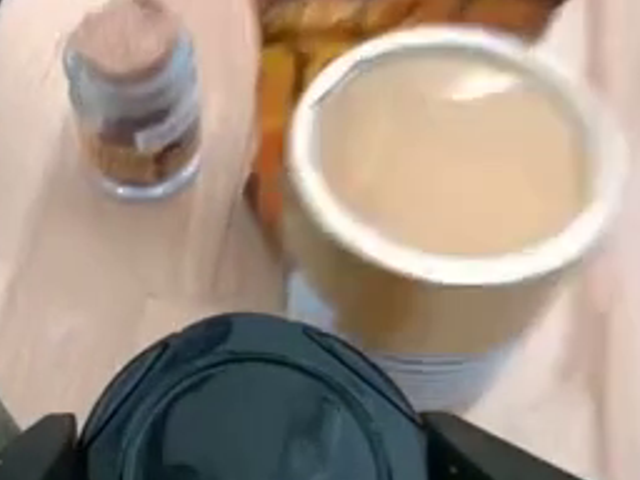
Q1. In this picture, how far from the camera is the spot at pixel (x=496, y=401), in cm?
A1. 25.2 centimetres

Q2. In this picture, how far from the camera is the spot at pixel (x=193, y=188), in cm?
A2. 28.3 centimetres

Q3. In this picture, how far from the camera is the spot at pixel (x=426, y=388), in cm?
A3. 18.0 centimetres

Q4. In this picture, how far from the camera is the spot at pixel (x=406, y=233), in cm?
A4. 14.8 centimetres

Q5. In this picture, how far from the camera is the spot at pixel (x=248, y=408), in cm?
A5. 9.3 centimetres

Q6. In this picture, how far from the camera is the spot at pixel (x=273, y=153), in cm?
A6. 23.3 centimetres

